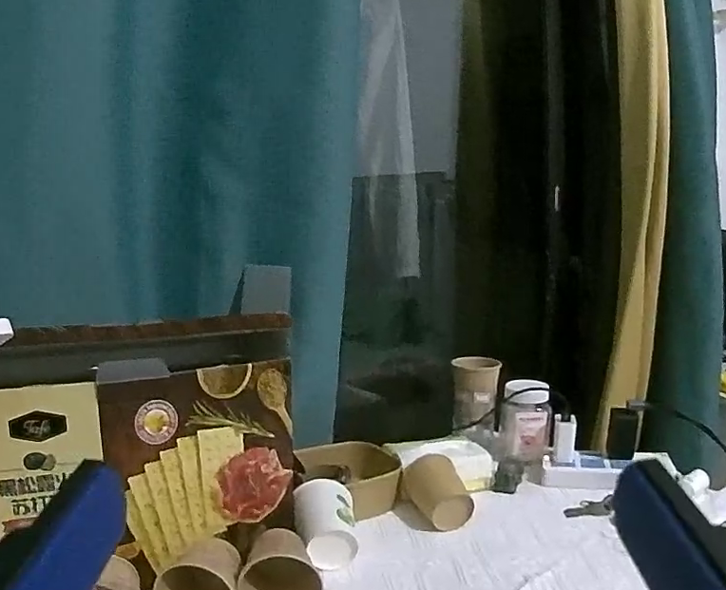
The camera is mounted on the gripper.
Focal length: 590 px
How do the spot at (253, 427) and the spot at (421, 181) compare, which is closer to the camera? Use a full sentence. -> Of the spot at (253, 427) and the spot at (421, 181), the camera is closer to the spot at (253, 427).
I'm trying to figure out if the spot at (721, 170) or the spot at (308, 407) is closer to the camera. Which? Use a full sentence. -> Depth-wise, of the spot at (721, 170) and the spot at (308, 407), the nearer is the spot at (308, 407).
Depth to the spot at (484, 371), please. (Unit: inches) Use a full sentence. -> The camera sees the spot at (484, 371) at a depth of 33.3 inches.
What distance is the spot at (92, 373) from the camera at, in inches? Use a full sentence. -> The z-distance from the camera to the spot at (92, 373) is 17.9 inches.
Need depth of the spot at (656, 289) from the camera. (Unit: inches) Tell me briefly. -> The depth of the spot at (656, 289) is 46.5 inches.
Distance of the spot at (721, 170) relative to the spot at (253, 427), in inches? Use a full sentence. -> The distance from the spot at (253, 427) to the spot at (721, 170) is 86.3 inches.
